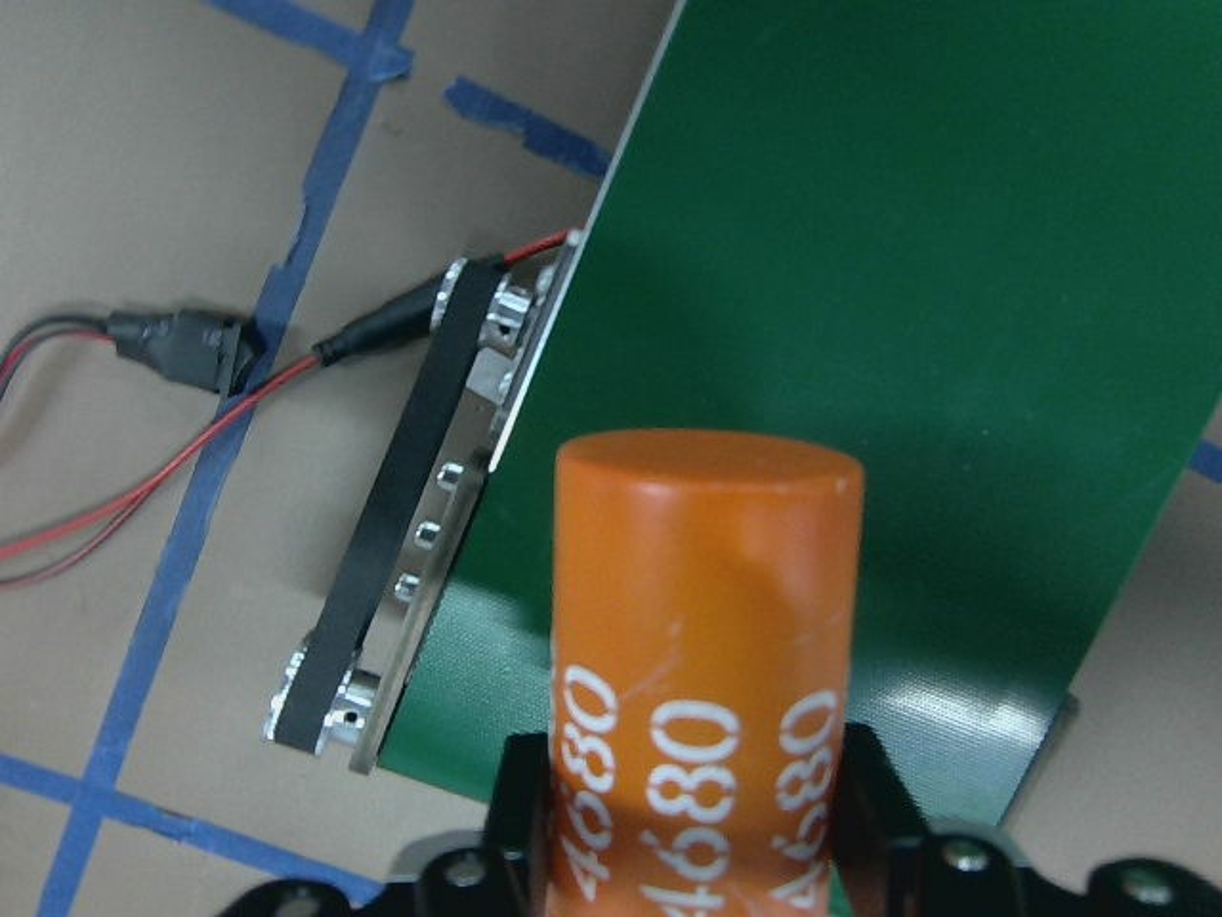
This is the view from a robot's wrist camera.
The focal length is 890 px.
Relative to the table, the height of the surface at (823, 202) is 7.3cm.
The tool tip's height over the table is 12.4cm.
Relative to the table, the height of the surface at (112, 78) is 0.0cm.
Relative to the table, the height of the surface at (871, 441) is 7.3cm.
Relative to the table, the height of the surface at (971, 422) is 7.4cm.
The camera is 26.9cm above the table.
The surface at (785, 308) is 7.3cm above the table.
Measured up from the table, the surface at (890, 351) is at 7.3cm.
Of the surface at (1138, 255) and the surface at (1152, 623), the surface at (1152, 623) is lower.
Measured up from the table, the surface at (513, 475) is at 7.2cm.
